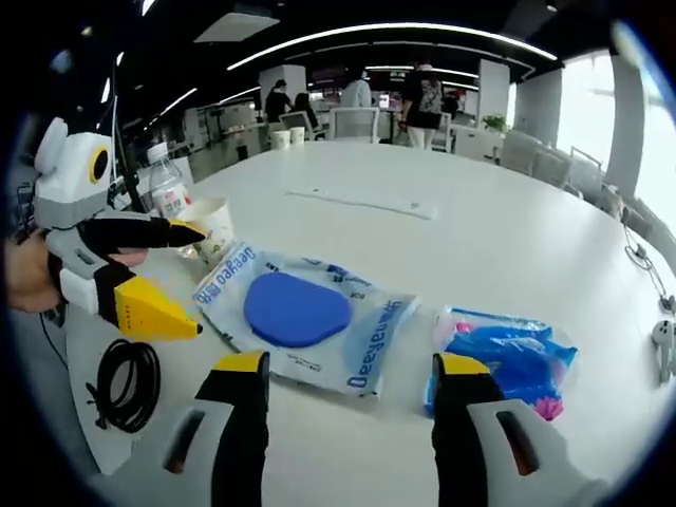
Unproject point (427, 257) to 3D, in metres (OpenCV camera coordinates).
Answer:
(0.097, 0.000, 0.263)

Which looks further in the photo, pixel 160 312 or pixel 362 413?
pixel 362 413

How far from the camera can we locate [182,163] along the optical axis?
1.456 m

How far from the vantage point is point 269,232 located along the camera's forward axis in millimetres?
320

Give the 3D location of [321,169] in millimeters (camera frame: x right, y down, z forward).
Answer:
(-72, -236, 564)

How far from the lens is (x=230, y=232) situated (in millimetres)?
247

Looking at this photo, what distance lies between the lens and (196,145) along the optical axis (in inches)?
151.88

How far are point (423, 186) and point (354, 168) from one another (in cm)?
20.1

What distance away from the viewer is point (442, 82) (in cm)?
161.5

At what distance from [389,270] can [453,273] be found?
0.077 meters

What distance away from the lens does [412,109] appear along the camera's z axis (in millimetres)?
1861

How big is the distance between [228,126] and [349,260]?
578.9 cm

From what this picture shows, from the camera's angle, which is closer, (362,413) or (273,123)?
(362,413)

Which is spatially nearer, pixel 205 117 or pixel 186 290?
pixel 186 290

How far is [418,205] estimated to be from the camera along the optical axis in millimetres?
373

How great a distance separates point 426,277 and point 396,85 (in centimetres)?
325.1

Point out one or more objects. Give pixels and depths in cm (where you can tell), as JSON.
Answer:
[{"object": "plastic bottle", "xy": [164, 186], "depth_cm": 21.2}, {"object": "black cable coil", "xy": [127, 386]}, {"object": "crumpled blue packet", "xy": [507, 358], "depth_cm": 12.3}, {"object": "white power strip", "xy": [363, 200], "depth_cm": 39.1}, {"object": "paper cup", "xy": [207, 224], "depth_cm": 21.0}]

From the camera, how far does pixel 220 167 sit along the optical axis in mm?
3777
